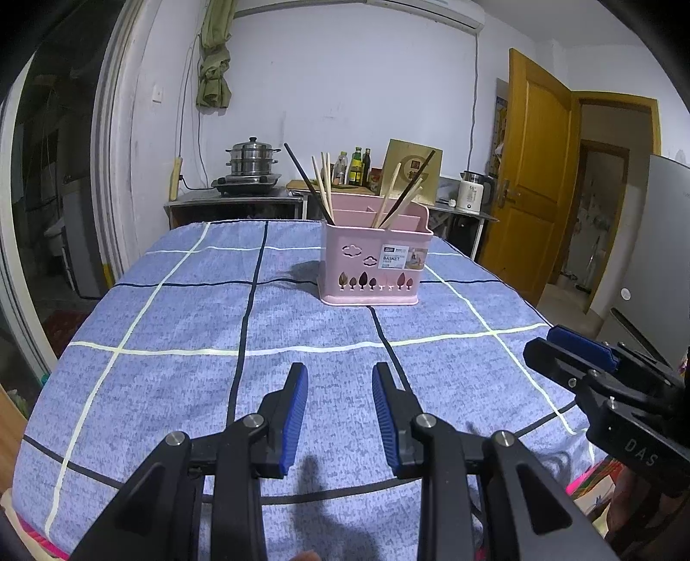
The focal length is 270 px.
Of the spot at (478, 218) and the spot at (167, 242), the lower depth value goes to the spot at (167, 242).
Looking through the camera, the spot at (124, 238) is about 34.0 in away.
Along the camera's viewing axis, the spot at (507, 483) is 1.9 in out.
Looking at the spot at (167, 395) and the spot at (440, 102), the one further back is the spot at (440, 102).
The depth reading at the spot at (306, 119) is 54.2 in.
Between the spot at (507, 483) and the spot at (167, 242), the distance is 27.0 in.
